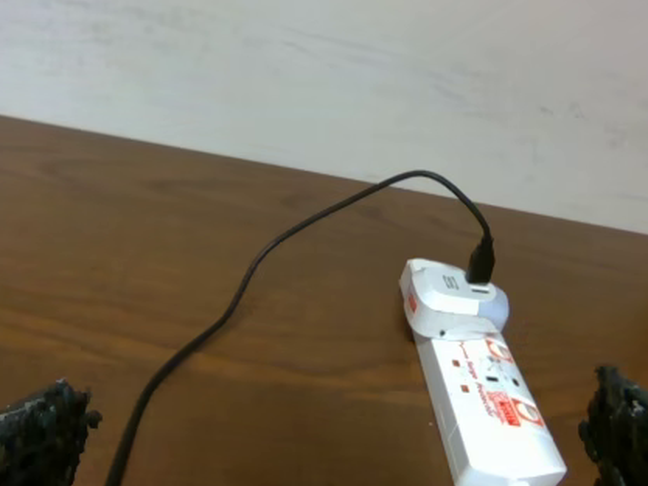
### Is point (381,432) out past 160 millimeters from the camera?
Yes

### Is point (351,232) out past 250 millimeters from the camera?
Yes

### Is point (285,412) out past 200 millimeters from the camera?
Yes

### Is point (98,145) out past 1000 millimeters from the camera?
No

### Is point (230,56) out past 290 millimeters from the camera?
Yes

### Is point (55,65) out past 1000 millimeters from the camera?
No

